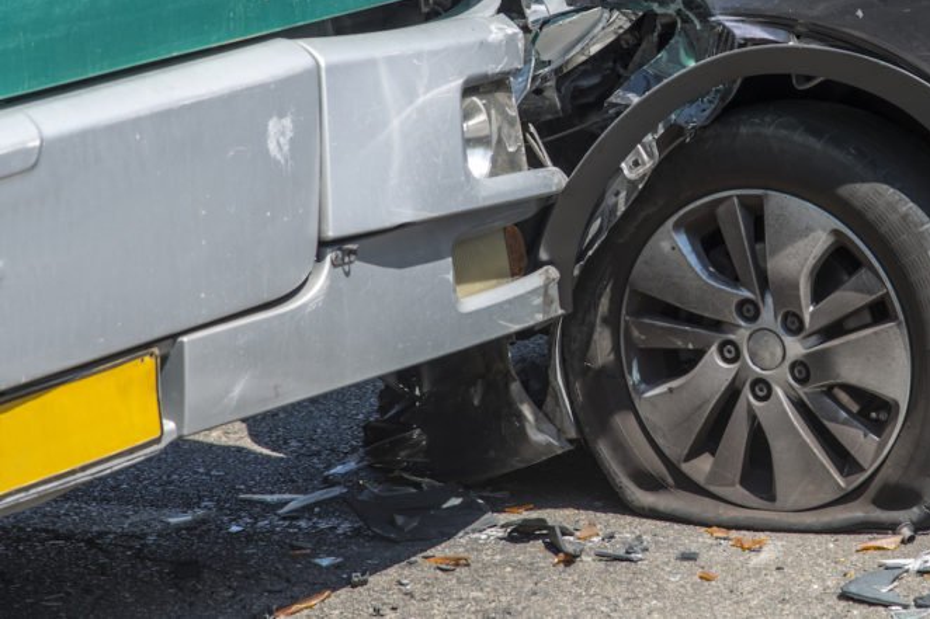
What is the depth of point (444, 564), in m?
7.516
